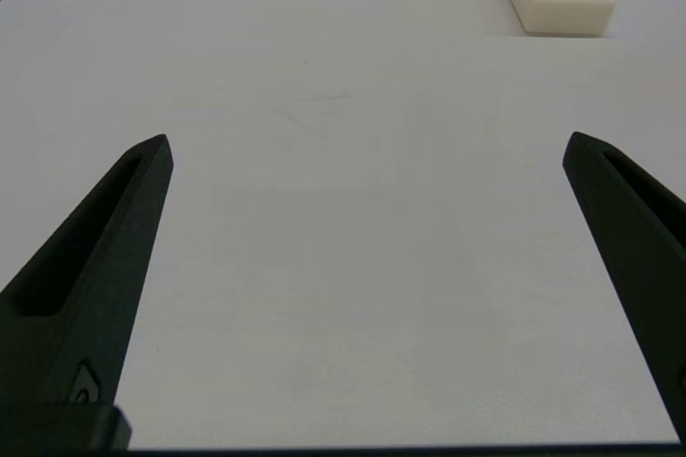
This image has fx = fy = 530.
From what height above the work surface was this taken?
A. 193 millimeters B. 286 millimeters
A. 193 millimeters
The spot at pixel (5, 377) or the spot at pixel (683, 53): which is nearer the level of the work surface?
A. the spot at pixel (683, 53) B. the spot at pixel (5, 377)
A. the spot at pixel (683, 53)
